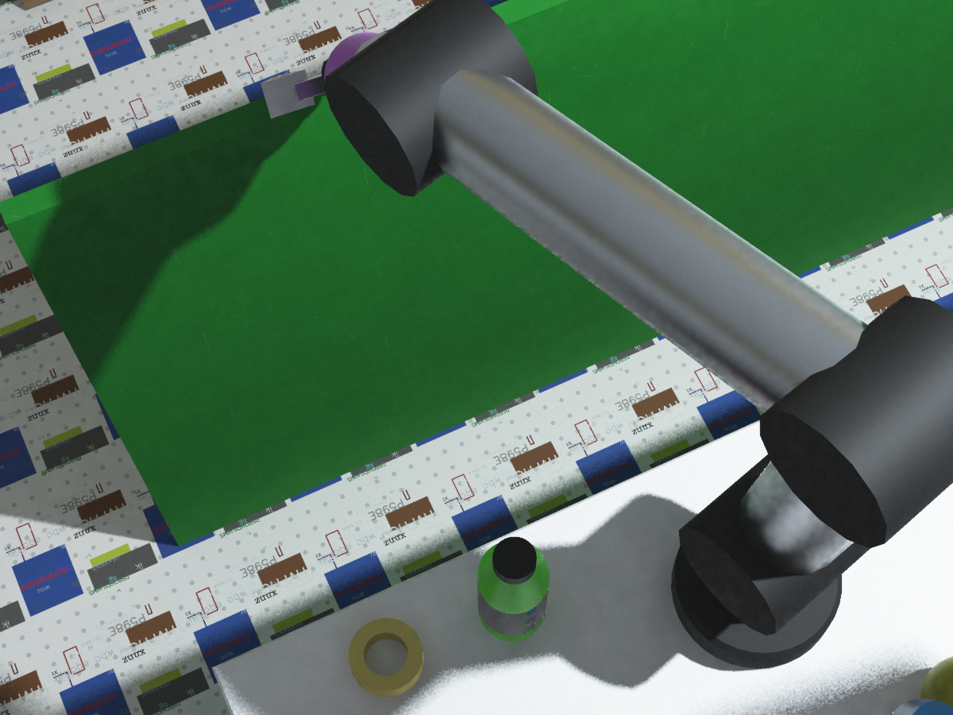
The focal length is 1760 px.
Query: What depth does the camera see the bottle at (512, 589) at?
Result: 1.20 m
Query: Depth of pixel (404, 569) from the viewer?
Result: 2.02 m
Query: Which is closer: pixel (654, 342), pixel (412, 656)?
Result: pixel (412, 656)
